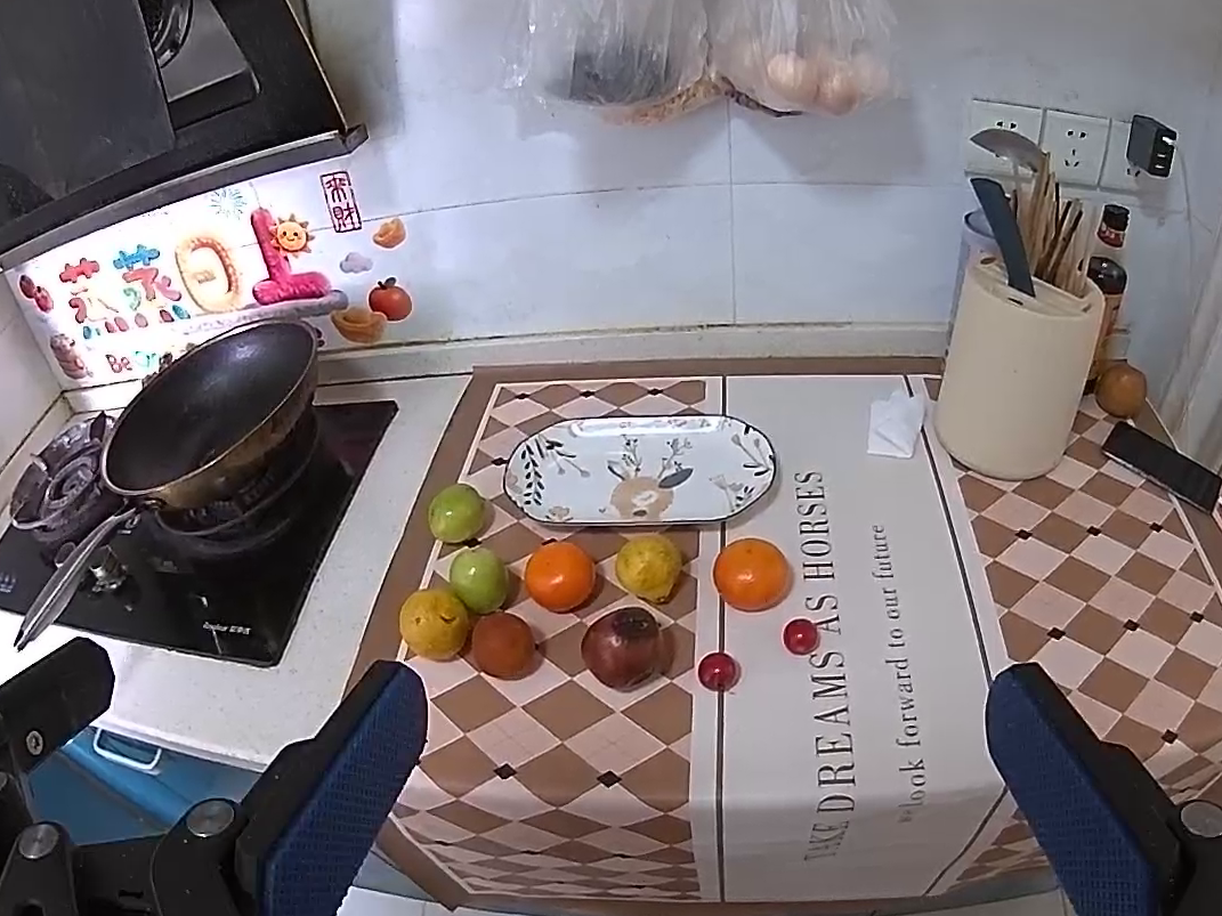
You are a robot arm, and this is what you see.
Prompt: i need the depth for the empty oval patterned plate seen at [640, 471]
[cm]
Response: 73.8 cm, roughly.

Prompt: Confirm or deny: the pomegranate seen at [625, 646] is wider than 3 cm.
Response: Yes

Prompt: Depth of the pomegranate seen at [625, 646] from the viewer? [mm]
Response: Looks like 524 mm.

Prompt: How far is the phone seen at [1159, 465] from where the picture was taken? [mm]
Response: Its depth is about 702 mm.

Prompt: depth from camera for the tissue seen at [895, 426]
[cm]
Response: Its depth is about 75.7 cm.

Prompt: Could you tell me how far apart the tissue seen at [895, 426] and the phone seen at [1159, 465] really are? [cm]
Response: Looks like 33.0 cm.

